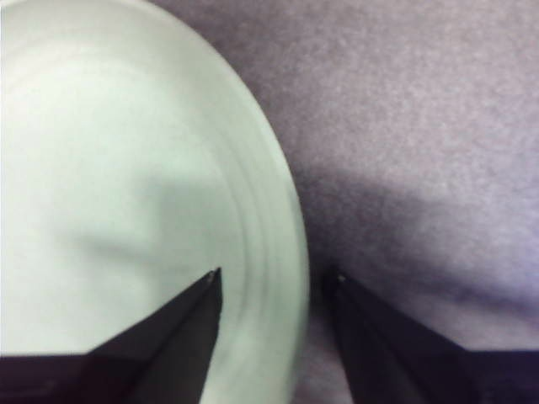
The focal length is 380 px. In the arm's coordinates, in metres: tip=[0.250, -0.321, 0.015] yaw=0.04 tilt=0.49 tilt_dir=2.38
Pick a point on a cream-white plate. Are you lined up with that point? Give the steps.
Cream-white plate: pixel (146, 180)
Going straight down, the gripper lands at: (275, 279)
Gap right in the image ≈ -0.053 m
Gap up in the image ≈ 0.035 m
Image right, in the arm's axes = (cos(yaw), sin(yaw)) = (cos(0.04), sin(0.04)) = (0.999, 0.040)
Image up, in the arm's axes = (-sin(yaw), cos(yaw)) = (-0.040, 0.999)
Move = gap right * image right + gap up * image up = -0.053 * (0.999, 0.040) + 0.035 * (-0.040, 0.999) = (-0.054, 0.033) m
Target = tip + move = (0.250, -0.321) + (-0.054, 0.033) = (0.196, -0.288) m
Length of the move = sqrt((-0.054)^2 + 0.033^2) = 0.063 m
Lined up (within 0.02 m)? 0.063 >= 0.02, so no
